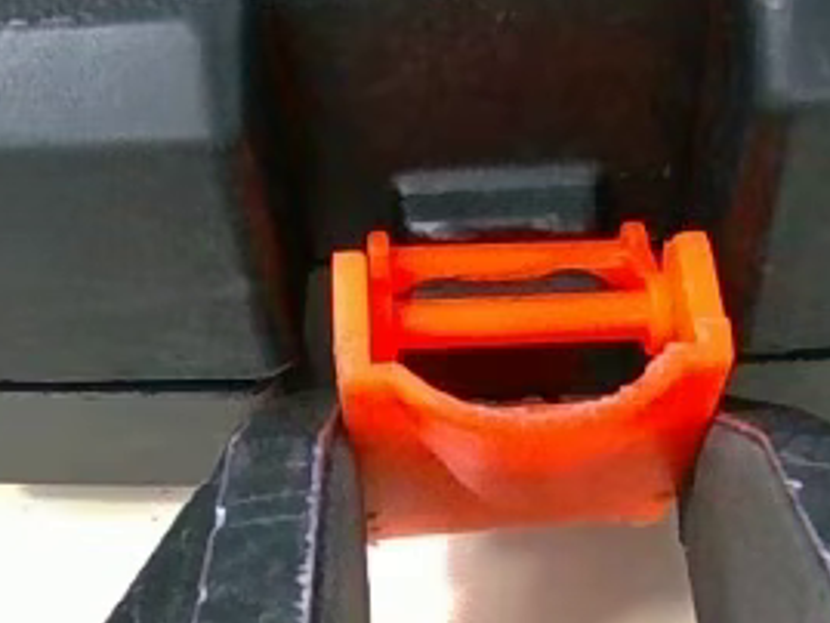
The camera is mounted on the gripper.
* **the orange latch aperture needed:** 3 centimeters
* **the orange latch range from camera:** 9 centimeters
